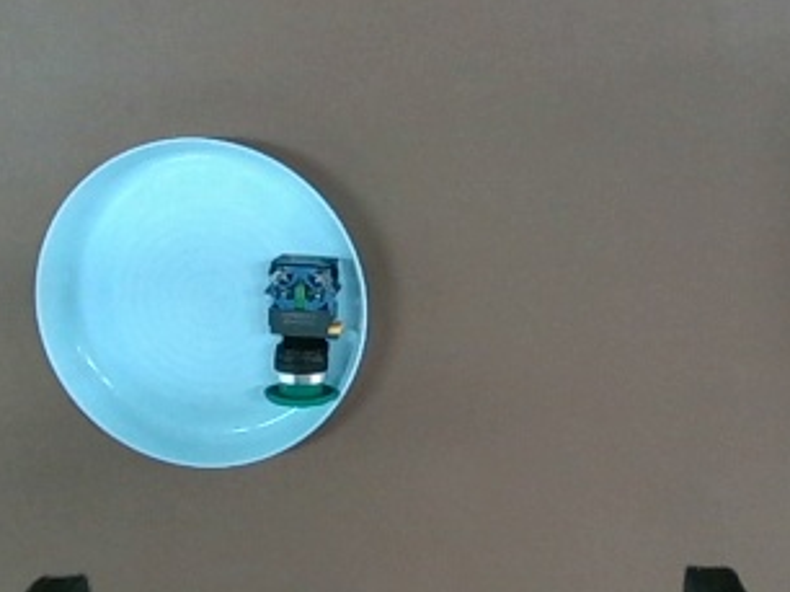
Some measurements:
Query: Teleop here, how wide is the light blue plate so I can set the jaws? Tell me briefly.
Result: Close to 0.184 m.
